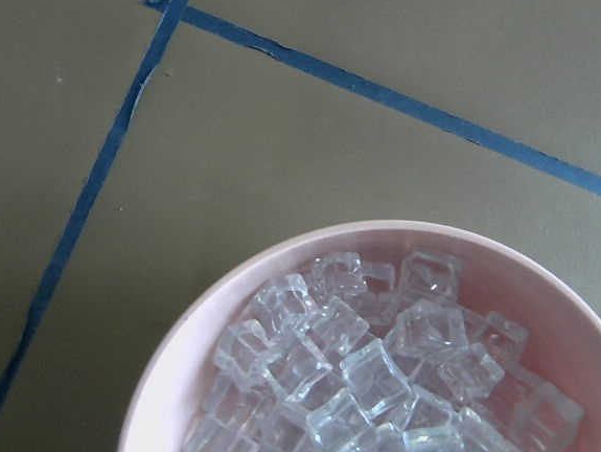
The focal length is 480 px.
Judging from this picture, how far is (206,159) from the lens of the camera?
282 millimetres

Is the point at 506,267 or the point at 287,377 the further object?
the point at 287,377

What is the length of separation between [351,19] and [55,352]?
25.9cm

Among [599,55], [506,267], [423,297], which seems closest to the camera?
[506,267]

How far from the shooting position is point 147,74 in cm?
28.4

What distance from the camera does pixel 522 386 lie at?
22.1 centimetres

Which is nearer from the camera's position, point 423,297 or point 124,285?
point 423,297

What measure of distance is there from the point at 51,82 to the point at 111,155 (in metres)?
0.057

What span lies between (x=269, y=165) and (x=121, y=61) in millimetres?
107

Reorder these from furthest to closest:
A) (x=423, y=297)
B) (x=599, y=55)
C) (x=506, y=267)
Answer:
(x=599, y=55) > (x=423, y=297) > (x=506, y=267)

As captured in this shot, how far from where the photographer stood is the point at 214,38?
0.283 metres

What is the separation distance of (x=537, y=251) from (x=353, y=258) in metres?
0.127

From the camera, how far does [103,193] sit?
283 mm

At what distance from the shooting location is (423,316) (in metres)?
0.220

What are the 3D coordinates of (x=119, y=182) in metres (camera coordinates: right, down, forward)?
(-0.105, -0.025, 0.283)

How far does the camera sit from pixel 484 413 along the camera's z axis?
0.719 ft

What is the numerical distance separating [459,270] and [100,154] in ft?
0.686

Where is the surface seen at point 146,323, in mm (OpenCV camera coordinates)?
(-88, 56, 281)

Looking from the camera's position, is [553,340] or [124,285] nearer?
[553,340]

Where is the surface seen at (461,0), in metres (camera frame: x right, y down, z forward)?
(0.095, -0.132, 0.280)

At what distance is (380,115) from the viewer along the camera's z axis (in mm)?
280

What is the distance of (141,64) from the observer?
28.4 cm

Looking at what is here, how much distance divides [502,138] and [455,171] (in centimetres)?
3.3
